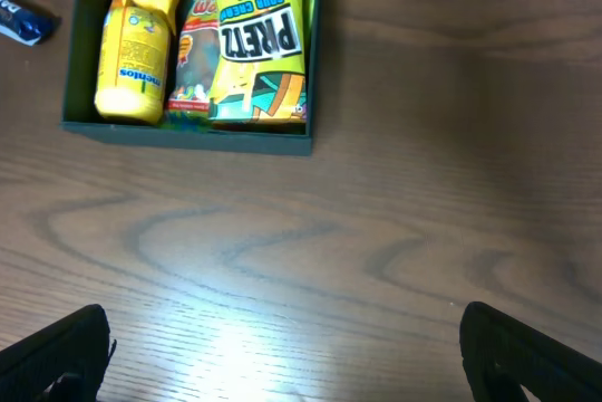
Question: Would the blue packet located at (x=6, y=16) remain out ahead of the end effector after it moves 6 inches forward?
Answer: Yep

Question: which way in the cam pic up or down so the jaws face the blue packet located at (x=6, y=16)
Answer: Up

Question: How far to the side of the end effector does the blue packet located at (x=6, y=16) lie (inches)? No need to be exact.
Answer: Left by 10 inches

